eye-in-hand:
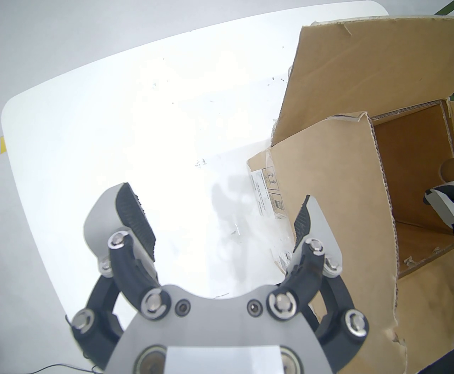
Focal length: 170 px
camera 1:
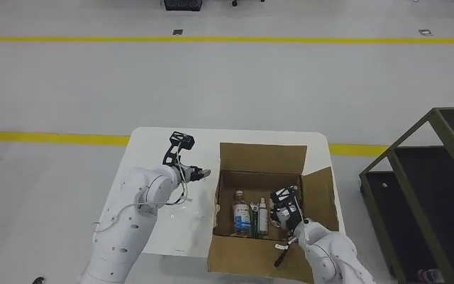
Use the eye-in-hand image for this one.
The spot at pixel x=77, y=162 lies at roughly 34.6 cm from the camera.
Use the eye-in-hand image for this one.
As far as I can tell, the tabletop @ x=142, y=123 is 35.7 cm from the camera.
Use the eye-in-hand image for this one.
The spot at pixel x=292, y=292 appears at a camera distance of 6.3 cm.
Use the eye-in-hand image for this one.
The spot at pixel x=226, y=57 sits 38.4 cm from the camera.
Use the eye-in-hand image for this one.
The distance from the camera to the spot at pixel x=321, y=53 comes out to 11.7 cm.
